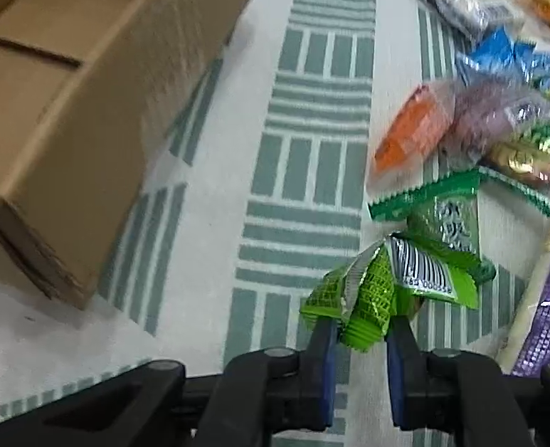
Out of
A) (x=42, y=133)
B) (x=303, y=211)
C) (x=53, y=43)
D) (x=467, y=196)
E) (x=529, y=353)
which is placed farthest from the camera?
(x=53, y=43)

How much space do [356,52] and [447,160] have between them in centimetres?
8.8

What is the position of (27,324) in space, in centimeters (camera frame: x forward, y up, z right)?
(21.3, -4.4, -11.0)

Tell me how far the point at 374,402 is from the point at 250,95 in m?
0.164

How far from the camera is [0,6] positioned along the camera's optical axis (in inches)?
10.74

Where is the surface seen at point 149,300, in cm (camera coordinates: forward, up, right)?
(22.2, -3.3, -5.4)

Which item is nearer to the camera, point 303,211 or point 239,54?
point 303,211

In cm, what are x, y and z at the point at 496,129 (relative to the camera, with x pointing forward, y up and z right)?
(23.5, 4.5, 10.5)

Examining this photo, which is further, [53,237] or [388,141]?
[388,141]

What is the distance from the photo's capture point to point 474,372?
9.1cm

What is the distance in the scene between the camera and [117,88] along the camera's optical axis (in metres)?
0.170

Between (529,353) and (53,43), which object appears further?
(53,43)

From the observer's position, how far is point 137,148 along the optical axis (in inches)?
7.95

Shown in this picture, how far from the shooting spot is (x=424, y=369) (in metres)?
0.103

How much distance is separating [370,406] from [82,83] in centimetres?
16.4

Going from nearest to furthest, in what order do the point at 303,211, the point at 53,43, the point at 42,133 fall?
the point at 42,133 → the point at 303,211 → the point at 53,43

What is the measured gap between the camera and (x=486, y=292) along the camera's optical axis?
0.759ft

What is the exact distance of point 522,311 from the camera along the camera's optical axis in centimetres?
21.3

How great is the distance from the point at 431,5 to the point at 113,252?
255mm

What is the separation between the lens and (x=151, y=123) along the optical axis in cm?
20.7

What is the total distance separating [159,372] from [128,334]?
0.127 metres

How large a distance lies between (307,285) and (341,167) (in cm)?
6.3

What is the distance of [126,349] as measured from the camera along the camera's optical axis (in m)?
0.212
